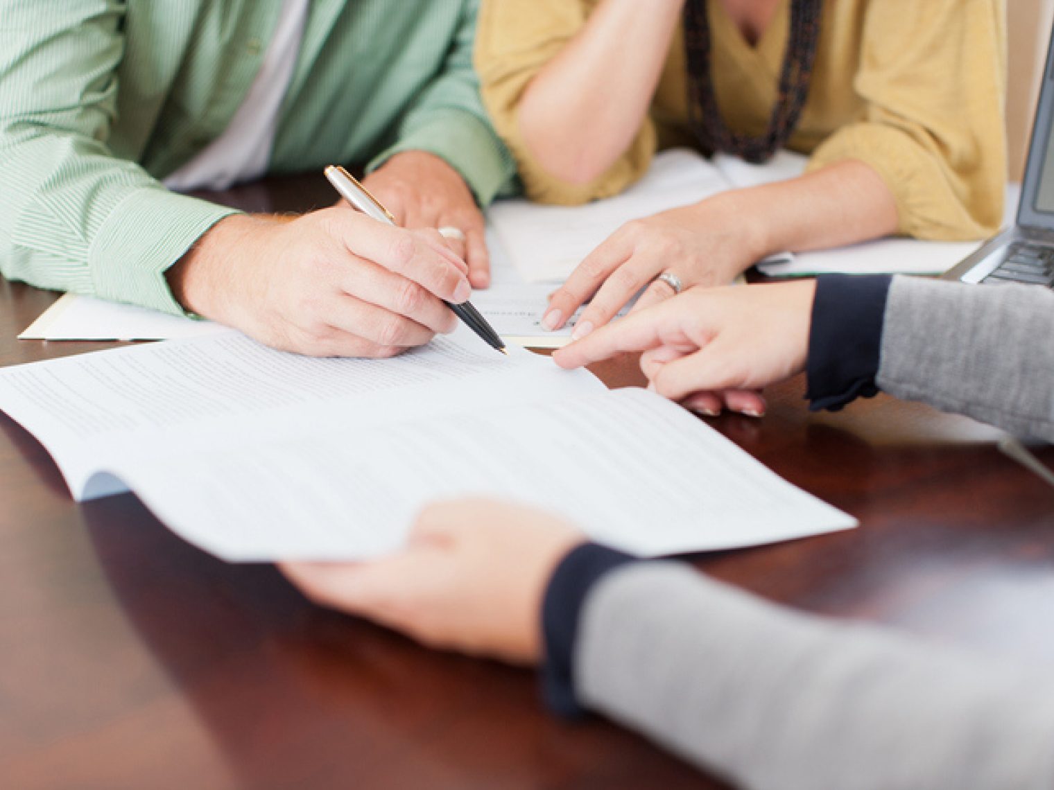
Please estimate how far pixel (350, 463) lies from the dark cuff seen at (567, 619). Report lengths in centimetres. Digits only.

17

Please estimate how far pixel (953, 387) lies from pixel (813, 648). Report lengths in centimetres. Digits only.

27

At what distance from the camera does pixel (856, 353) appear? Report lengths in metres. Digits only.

0.88

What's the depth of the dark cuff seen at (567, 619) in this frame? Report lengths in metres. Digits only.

0.68

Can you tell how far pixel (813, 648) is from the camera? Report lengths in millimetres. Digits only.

646

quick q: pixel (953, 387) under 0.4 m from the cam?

no

